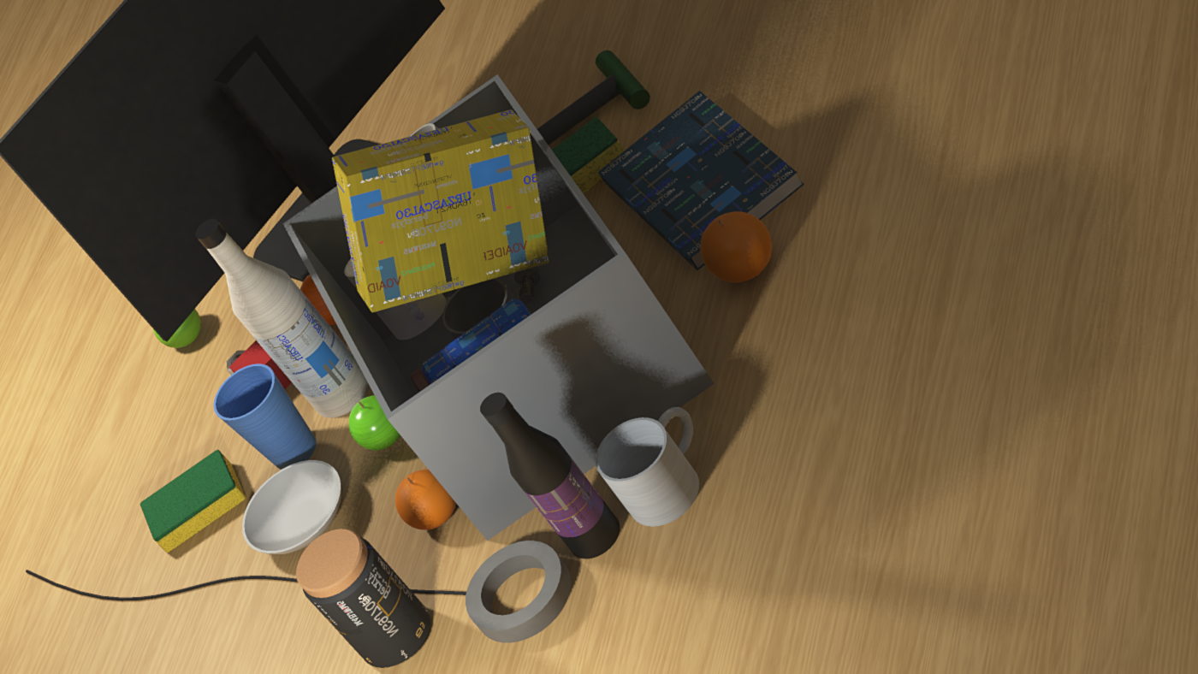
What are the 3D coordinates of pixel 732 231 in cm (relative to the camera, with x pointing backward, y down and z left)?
(-293.2, -11.6, -14.6)

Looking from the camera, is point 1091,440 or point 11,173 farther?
point 11,173

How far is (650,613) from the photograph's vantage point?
2724 millimetres

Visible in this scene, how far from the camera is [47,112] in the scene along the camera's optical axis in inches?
120.38

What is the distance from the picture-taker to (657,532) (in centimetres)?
279.3

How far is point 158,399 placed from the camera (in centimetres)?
333.1

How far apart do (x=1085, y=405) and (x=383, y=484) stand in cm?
83.4

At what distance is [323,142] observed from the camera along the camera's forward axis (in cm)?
331.5

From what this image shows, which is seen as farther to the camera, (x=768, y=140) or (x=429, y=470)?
(x=768, y=140)

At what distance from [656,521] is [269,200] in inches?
31.01

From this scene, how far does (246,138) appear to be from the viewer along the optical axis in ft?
10.71

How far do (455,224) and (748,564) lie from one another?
50.6cm

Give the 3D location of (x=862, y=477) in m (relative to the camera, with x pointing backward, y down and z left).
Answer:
(-2.711, 0.143, -0.267)

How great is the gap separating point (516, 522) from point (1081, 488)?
0.65 meters

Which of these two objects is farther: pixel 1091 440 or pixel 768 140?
pixel 768 140

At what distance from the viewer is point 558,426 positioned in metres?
2.85

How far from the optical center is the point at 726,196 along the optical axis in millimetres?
3052
